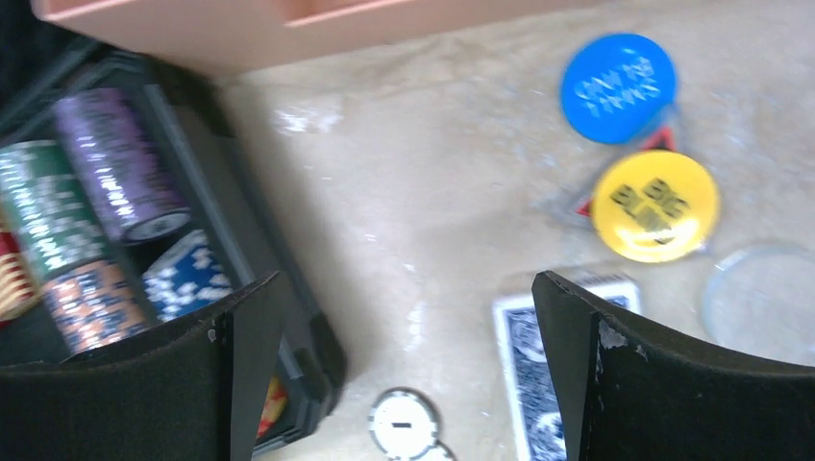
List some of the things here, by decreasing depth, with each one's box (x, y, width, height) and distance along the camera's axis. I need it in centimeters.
white round token: [369, 389, 69, 72]; 23.5 cm
dark blue patterned card: [494, 281, 145, 180]; 20.3 cm
green cylindrical container: [0, 140, 111, 143]; 19.9 cm
black plastic tray: [0, 37, 347, 417]; 19.7 cm
orange patterned container: [43, 260, 105, 93]; 19.7 cm
blue round lid: [560, 34, 118, 110]; 19.3 cm
clear round lid: [702, 243, 113, 123]; 19.1 cm
purple cylindrical container: [55, 88, 135, 156]; 18.8 cm
red triangular object: [642, 125, 35, 27]; 18.4 cm
yellow round lid: [591, 150, 129, 112]; 18.2 cm

